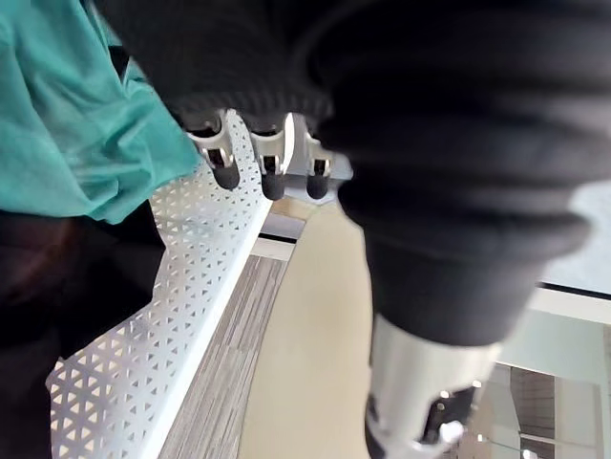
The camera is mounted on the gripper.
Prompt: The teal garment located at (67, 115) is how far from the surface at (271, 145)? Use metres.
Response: ~0.112 m

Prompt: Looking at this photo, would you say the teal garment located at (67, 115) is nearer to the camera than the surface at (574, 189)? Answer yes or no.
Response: no

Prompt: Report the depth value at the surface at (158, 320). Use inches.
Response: ~7.7 in

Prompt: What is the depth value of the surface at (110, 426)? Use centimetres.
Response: ~16.4 cm

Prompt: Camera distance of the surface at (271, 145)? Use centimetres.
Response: ~14.2 cm

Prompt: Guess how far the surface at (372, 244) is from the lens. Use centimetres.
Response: ~6.4 cm

